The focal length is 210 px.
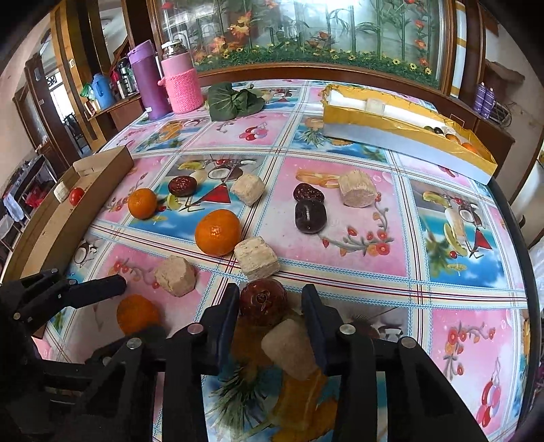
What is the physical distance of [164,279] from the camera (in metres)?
0.131

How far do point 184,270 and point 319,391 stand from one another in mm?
119

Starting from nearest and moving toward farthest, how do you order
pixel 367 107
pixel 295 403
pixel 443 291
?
pixel 295 403 → pixel 443 291 → pixel 367 107

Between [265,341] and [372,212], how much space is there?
0.466 ft

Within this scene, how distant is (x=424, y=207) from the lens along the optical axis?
0.171m

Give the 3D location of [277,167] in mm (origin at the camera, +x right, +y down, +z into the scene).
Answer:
(9, -74, 219)

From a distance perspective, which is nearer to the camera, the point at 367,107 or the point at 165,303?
the point at 165,303

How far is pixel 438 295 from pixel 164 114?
2.028 ft

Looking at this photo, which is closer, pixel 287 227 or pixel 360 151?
pixel 287 227

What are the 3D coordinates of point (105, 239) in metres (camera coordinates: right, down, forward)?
(-0.186, 0.006, 0.185)

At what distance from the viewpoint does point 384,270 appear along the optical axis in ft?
0.454

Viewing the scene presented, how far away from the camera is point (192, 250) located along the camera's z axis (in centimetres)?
16.6

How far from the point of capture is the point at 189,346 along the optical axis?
0.065 metres

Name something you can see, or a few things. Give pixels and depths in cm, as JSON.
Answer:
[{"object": "beige cylinder", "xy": [289, 348], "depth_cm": 9.9}, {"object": "red tomato", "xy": [263, 300], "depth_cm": 10.5}, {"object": "purple bottle", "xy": [149, 78], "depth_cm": 33.5}, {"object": "pink jar", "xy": [181, 81], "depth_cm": 33.1}, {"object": "gold tray", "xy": [408, 135], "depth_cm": 19.9}]

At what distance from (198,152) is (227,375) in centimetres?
26.4

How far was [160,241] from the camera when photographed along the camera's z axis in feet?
0.572

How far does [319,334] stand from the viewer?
3.08 inches

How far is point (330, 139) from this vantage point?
253mm
